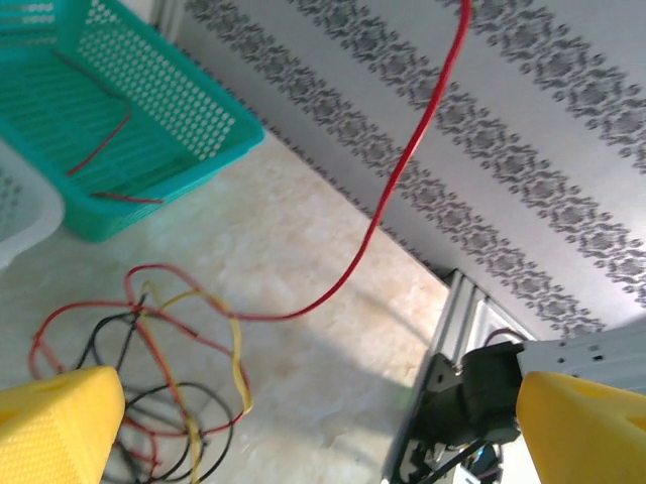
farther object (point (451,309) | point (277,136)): point (277,136)
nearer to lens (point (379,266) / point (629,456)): point (629,456)
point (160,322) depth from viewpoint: 40.2 cm
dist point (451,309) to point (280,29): 55.7 cm
